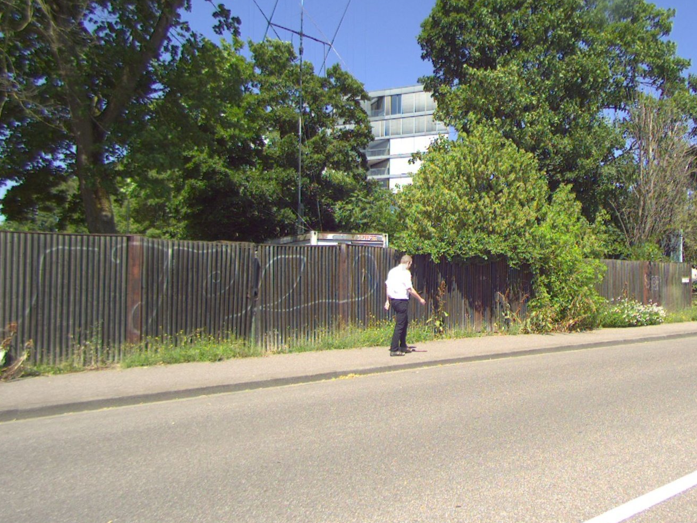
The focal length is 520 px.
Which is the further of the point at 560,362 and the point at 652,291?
the point at 652,291

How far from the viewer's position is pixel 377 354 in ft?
30.9

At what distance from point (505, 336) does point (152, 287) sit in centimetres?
738

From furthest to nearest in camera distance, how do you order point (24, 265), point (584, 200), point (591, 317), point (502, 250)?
point (584, 200) → point (591, 317) → point (502, 250) → point (24, 265)

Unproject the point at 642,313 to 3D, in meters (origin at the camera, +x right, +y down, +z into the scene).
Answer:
(9.14, 1.56, 15.37)

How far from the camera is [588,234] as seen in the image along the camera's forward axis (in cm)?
1655

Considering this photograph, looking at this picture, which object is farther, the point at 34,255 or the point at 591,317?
the point at 591,317

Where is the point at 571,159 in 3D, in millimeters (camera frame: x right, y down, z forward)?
(8851, -3903, 19933)

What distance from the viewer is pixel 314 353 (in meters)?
9.47

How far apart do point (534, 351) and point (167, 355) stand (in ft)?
22.3

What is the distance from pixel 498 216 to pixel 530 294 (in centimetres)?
274

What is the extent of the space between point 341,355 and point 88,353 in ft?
13.0

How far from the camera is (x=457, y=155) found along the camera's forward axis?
52.5 ft

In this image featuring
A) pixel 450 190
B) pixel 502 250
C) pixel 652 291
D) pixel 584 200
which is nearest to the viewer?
pixel 502 250

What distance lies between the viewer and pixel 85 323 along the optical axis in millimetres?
8754

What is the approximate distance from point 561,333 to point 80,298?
398 inches

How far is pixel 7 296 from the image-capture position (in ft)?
27.3

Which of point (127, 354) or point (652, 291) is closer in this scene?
point (127, 354)

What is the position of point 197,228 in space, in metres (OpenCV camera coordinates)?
(-8.67, -1.87, 31.75)

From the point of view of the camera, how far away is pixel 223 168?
1098 inches

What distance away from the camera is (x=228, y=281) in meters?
9.89

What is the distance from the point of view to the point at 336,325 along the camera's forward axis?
11.0 meters

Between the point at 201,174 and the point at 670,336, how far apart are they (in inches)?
910
